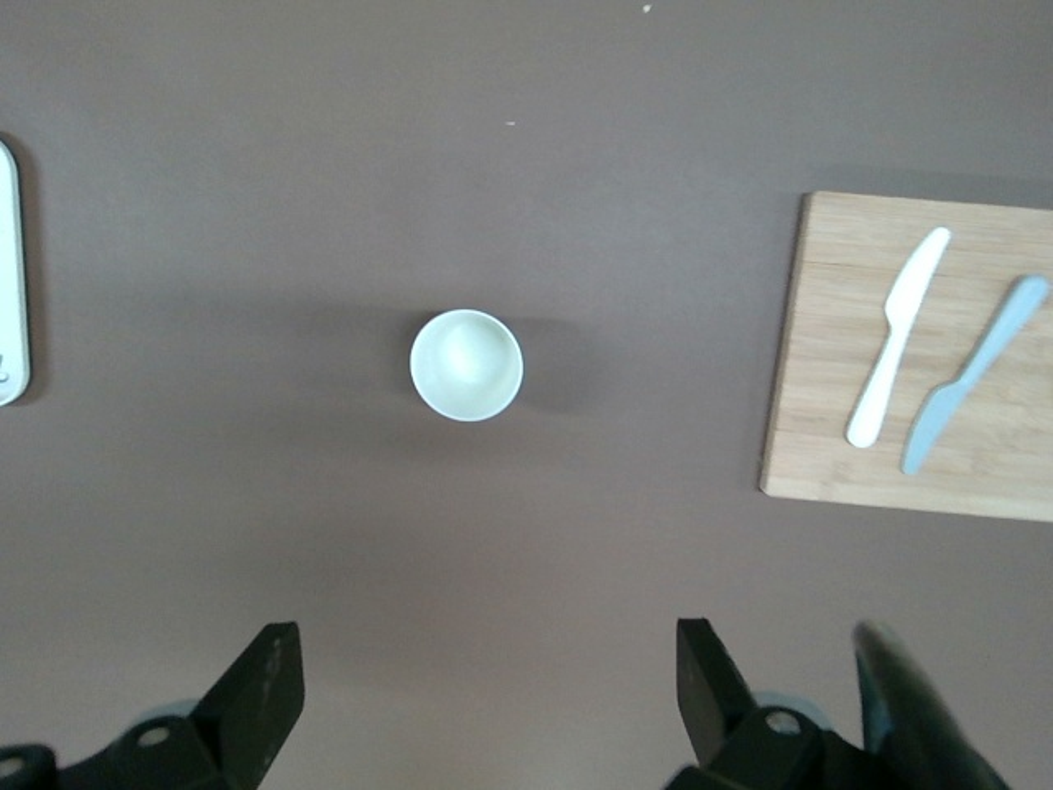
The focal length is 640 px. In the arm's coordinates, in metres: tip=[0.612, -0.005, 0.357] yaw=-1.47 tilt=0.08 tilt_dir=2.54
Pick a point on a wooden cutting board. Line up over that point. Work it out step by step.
Wooden cutting board: at (821, 412)
Spot straight below the gripper: (534, 394)
Error right in the picture ~ 0.223 m
Error up in the picture ~ -0.013 m
Picture right, in the arm's axes = (cos(yaw), sin(yaw)) = (cos(-1.47), sin(-1.47)) = (0.101, -0.995)
Picture up, in the arm's axes = (-sin(yaw), cos(yaw)) = (0.995, 0.101)
Move = error right * picture right + error up * picture up = 0.223 * (0.101, -0.995) + (-0.013) * (0.995, 0.101) = (0.010, -0.223) m
Target = tip + move = (0.612, -0.005) + (0.010, -0.223) = (0.622, -0.228) m
Length of the move = sqrt(0.010**2 + (-0.223)**2) = 0.223 m
Lined up to begin with (within 0.02 m)? 0.223 >= 0.02, so no
